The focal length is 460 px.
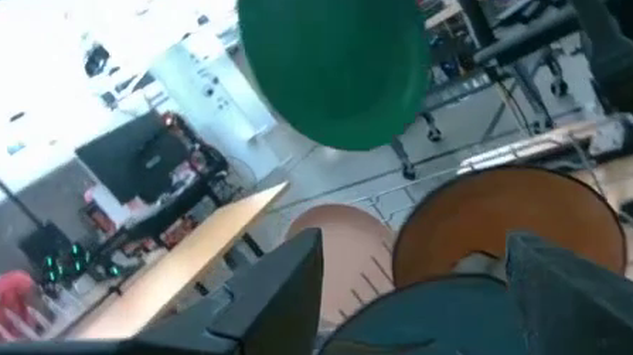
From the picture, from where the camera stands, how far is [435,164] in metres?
3.41

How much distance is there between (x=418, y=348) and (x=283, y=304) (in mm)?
343

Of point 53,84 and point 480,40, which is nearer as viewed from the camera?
point 480,40

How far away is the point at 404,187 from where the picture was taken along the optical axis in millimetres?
3382

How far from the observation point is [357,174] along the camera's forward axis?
13.532ft

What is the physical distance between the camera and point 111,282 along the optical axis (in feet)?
8.60

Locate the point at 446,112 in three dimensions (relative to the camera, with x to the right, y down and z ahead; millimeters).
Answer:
(1262, -628, 4295)

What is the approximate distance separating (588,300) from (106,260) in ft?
10.20

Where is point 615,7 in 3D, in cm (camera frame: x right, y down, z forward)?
(66.0, -37.7, 92.6)

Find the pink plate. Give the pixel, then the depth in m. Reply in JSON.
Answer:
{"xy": [337, 245], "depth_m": 0.687}

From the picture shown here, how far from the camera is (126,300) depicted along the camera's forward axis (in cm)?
220.1

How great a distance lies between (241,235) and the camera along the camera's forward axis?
2083 millimetres

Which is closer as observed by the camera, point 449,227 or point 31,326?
point 449,227

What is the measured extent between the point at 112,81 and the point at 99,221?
143.2 centimetres

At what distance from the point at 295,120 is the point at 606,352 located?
0.41 meters

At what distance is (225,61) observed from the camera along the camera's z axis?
5.59 metres

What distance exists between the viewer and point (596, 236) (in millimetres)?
374

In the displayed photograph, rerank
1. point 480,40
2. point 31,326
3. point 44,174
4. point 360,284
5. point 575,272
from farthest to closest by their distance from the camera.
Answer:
point 44,174 > point 31,326 > point 480,40 > point 360,284 > point 575,272
